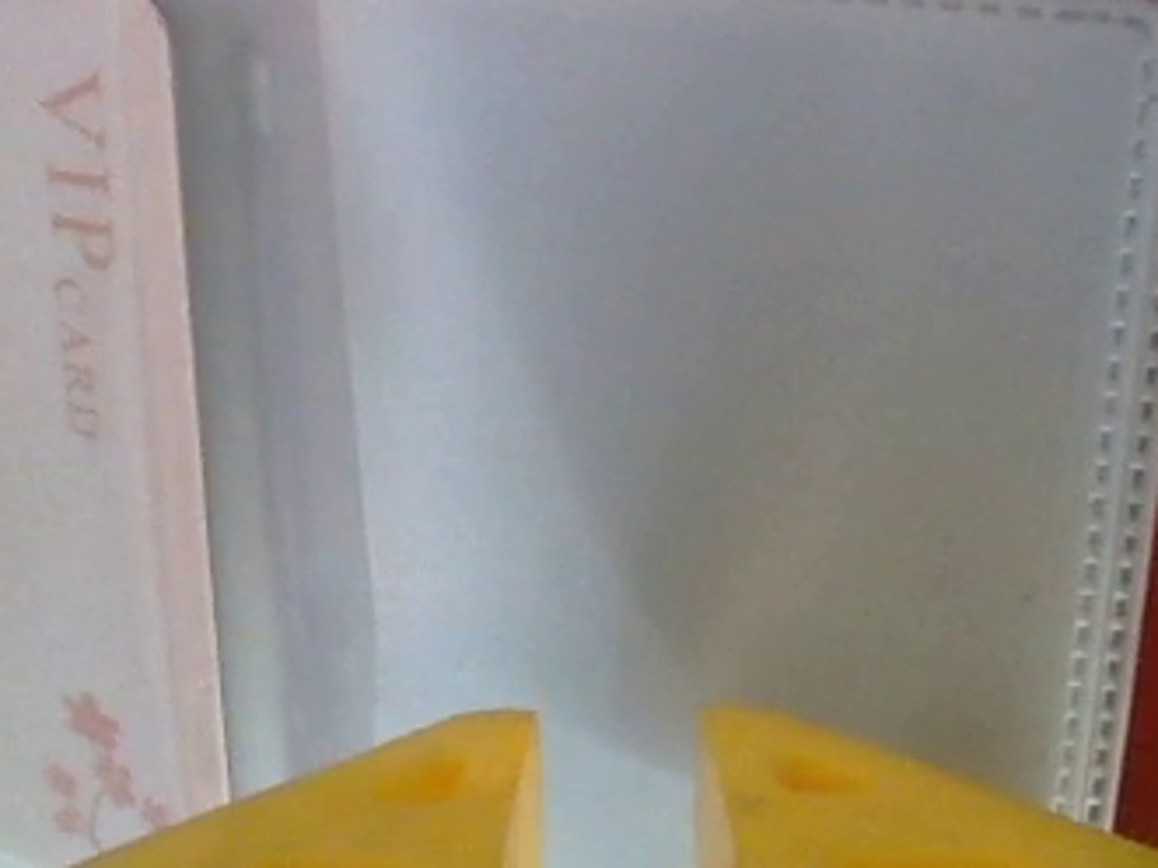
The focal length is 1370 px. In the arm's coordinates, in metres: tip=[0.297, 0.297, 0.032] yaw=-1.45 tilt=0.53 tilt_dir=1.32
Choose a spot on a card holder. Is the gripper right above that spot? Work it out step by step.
Card holder: at (879, 407)
Where the gripper would land: (675, 702)
Offset right in the picture ≈ 0.013 m
Offset up in the picture ≈ 0.026 m
Picture right, in the arm's axes = (cos(yaw), sin(yaw)) = (cos(-1.45), sin(-1.45)) = (0.121, -0.993)
Picture up, in the arm's axes = (-sin(yaw), cos(yaw)) = (0.993, 0.121)
Move = offset right × picture right + offset up × picture up = 0.013 × (0.121, -0.993) + 0.026 × (0.993, 0.121) = (0.027, -0.010) m
Target = tip + move = (0.297, 0.297) + (0.027, -0.010) = (0.324, 0.287) m
Distance to move = √(0.027² + (-0.010)²) = 0.029 m
Lined up (within 0.02 m)? 0.029 ≥ 0.02, so no
